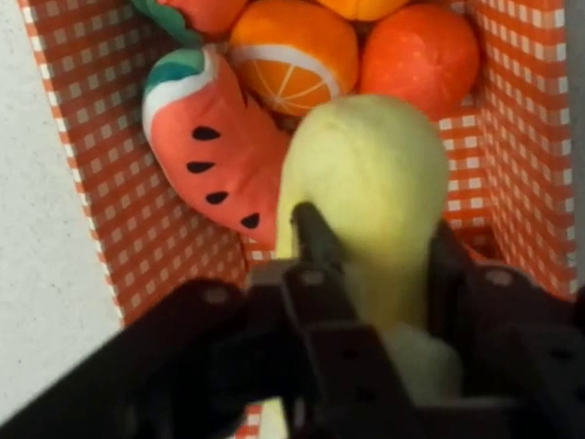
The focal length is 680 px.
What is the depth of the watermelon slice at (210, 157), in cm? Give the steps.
True size ≈ 5.2 cm
Endpoints: (174, 187), (266, 112)
Size in the image = sqrt((266 - 174)^2 + (187 - 112)^2) = 119 px
Depth = focal length * true size / size in the image = 680 * 5.2 / 119 = 29.7 cm
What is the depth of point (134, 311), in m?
0.30
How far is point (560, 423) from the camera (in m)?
0.08
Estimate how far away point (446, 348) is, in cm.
13.3
